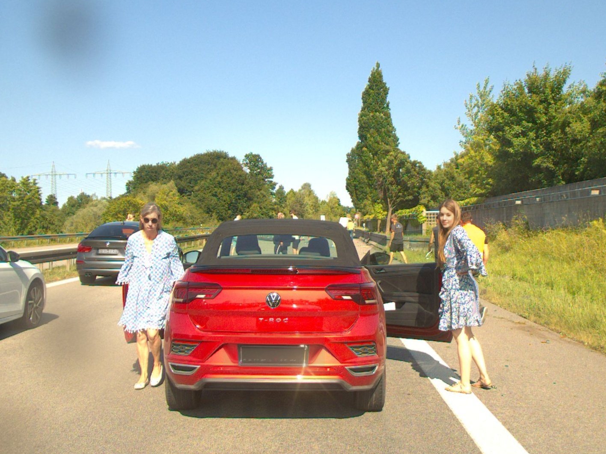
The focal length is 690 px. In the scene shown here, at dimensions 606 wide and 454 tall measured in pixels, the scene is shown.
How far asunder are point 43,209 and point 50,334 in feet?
216

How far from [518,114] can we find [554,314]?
61.2 feet

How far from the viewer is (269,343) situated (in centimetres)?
505

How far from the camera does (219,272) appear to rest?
5.22 m

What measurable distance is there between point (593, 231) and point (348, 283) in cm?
1536

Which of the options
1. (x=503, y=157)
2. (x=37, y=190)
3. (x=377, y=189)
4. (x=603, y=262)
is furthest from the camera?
(x=37, y=190)

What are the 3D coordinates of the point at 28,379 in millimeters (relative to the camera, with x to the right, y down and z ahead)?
(-2646, 1402, 6751)

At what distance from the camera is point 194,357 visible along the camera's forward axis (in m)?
5.06

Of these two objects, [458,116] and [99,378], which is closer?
[99,378]

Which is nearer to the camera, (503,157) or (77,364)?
(77,364)

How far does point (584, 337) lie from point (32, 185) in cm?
6897

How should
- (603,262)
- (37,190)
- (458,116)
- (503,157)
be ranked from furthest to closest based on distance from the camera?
1. (37,190)
2. (458,116)
3. (503,157)
4. (603,262)

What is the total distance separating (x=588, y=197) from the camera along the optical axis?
21362 millimetres

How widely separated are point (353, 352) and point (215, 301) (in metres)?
1.06

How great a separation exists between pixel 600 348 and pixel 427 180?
43545 millimetres

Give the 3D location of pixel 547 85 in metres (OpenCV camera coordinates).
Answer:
(9.91, -5.48, 27.70)

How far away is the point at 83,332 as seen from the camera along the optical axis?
9653 mm

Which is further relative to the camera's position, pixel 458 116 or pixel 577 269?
pixel 458 116

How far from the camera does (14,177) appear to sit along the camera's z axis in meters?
69.4

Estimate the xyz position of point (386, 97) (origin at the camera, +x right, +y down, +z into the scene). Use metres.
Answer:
(7.69, -11.37, 63.41)

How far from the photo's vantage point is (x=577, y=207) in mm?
22246

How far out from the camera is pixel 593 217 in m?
21.0

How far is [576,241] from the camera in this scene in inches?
773
